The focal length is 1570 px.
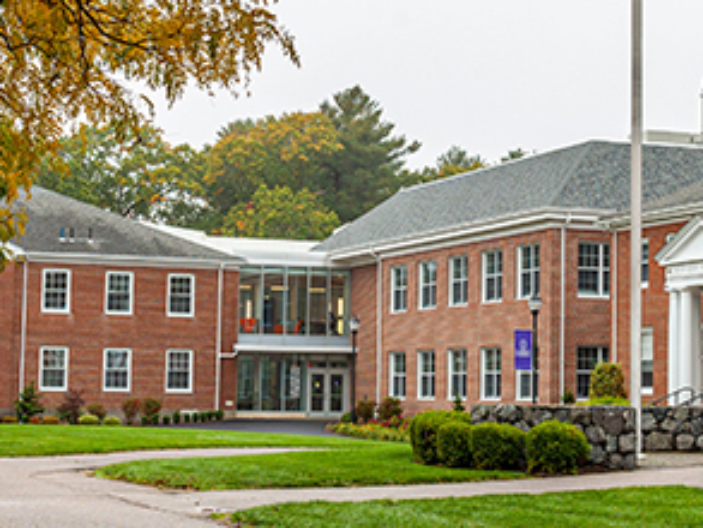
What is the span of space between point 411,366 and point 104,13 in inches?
1871

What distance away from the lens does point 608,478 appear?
74.5 ft

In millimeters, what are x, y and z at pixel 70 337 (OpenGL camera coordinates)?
(-9901, -2558, -57201)

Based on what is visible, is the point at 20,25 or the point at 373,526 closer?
the point at 20,25

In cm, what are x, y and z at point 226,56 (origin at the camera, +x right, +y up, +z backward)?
(-66, 111, -841)

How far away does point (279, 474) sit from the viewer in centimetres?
2242

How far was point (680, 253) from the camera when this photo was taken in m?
40.2

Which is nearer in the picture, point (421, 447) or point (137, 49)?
point (137, 49)

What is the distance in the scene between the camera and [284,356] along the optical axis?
63.7 m

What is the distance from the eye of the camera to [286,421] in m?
60.8

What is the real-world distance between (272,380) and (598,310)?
66.5ft

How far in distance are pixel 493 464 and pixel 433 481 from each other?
6.87 feet

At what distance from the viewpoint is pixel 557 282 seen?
46.8 metres

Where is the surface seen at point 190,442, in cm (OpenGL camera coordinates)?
(-339, -379, -3422)

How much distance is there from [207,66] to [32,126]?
1726 mm

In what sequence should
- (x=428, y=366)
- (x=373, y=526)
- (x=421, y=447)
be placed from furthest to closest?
(x=428, y=366) > (x=421, y=447) > (x=373, y=526)

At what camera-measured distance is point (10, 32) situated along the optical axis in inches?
345

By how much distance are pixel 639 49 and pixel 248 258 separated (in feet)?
124

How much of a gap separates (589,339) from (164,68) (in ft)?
128

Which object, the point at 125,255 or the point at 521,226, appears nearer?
the point at 521,226

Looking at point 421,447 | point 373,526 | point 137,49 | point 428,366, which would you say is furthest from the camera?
point 428,366

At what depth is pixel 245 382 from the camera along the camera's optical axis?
63.8m

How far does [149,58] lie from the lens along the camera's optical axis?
8.48 m
